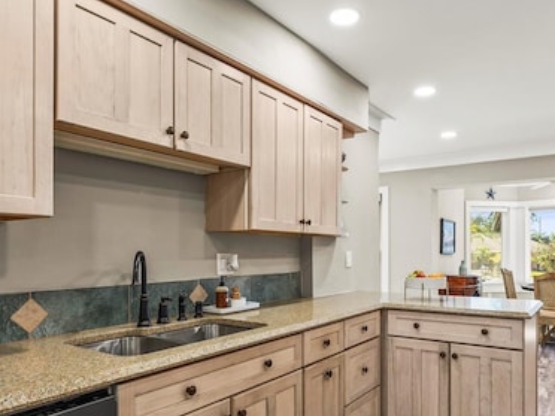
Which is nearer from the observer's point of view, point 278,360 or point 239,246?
point 278,360

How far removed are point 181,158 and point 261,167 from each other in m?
0.46

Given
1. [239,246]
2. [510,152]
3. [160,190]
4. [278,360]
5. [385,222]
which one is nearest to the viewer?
[278,360]

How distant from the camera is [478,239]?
8.20 meters

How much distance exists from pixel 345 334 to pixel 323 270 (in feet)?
3.08

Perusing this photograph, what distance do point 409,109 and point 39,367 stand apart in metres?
3.70

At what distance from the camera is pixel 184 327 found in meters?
2.19

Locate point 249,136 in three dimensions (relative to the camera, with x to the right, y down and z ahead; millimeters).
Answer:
(-136, -364, 2489)

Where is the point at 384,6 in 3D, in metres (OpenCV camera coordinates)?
(0.57, -1.06, 2.55)

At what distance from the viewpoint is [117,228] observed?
7.27 feet

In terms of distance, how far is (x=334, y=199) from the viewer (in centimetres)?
321

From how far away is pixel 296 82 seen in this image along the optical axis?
2.84 metres

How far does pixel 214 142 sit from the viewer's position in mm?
2277

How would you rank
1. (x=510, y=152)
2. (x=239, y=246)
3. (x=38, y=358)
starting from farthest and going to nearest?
(x=510, y=152)
(x=239, y=246)
(x=38, y=358)

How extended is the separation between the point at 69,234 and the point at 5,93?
0.68 meters

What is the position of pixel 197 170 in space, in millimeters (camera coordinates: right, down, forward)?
(-406, -186, 2496)

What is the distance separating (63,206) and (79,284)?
0.33m

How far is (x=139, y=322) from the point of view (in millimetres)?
2085

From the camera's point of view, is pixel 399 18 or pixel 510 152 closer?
pixel 399 18

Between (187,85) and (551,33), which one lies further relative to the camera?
(551,33)

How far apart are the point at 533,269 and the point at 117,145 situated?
7986 mm

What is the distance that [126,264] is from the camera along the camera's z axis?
7.32ft

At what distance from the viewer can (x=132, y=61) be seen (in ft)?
6.34
